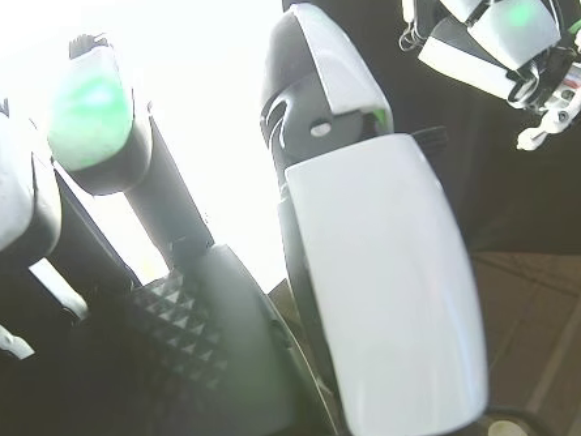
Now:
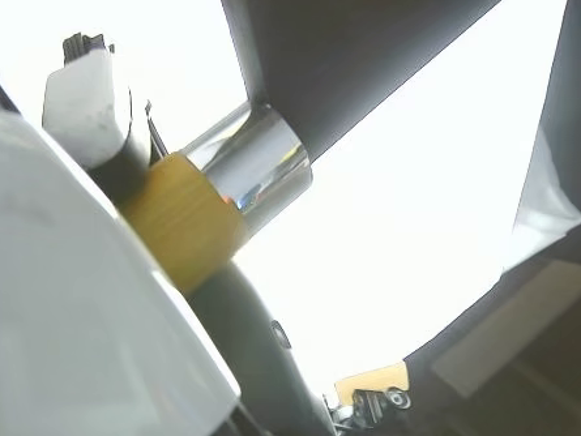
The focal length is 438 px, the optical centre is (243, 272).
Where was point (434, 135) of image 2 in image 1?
[184, 84]
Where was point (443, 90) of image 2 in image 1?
[179, 41]
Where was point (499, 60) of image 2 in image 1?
[229, 20]
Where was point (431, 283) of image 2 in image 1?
[234, 246]
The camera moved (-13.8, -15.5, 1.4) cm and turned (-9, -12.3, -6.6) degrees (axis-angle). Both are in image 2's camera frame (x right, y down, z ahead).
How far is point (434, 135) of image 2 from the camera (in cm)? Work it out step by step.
Match in image 1: (184, 84)
Lens distortion: small
Without the rotation = (184, 84) rotated by (9, 12.3, 6.6) degrees = (306, -5)
Shift in y = -5 − 135 = -140 px
Pixels from centre = -5 − 272 = -277 px
Depth = (focal length × move down − pixels from centre × move ahead) ÷ shift = (438 × (-15.5) − (-277) × 1.4) ÷ (-140) = (-6789 − (-387.8)) ÷ (-140) = -6401.2 ÷ (-140) = 45.7 cm
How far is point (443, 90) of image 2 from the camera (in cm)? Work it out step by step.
Match in image 1: (179, 41)
Lens distortion: too large to triangulate
Depth ≈ 42.8 cm
